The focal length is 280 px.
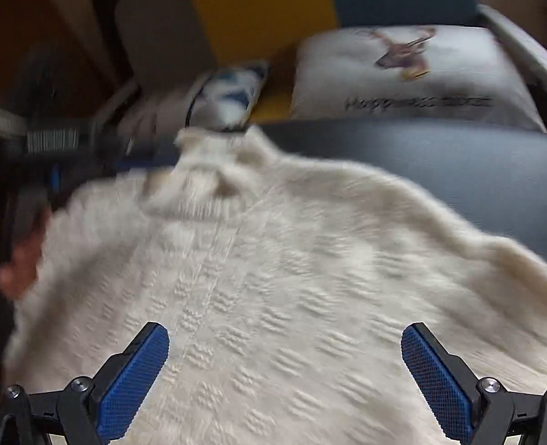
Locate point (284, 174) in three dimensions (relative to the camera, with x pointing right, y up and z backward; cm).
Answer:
(0.9, 3.8, -21.8)

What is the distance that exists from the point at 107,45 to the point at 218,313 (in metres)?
1.265

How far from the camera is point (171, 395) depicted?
15.0 cm

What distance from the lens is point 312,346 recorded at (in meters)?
0.144

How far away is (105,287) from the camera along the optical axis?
221 millimetres

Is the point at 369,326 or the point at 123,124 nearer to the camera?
the point at 369,326

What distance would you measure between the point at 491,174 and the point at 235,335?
22.3 centimetres

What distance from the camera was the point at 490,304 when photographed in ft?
0.393

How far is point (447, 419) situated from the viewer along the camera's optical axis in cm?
5.9

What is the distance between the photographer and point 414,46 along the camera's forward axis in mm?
417

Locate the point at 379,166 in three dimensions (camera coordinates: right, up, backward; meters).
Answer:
(0.085, 0.046, -0.213)

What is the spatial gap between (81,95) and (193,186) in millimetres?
1464

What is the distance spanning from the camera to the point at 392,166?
0.208 meters

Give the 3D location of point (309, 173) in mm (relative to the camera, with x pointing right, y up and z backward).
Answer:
(27, 36, -208)

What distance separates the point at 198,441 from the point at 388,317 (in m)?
0.136

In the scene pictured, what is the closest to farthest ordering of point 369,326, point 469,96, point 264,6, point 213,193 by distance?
point 369,326 → point 213,193 → point 469,96 → point 264,6

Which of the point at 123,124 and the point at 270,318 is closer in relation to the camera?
the point at 270,318

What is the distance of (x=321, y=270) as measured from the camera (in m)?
0.168

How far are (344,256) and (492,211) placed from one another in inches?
4.53

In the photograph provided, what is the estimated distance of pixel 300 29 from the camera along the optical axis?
627 mm

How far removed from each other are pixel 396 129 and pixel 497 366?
21.0 cm

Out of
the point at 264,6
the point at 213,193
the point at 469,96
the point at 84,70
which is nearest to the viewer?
the point at 213,193
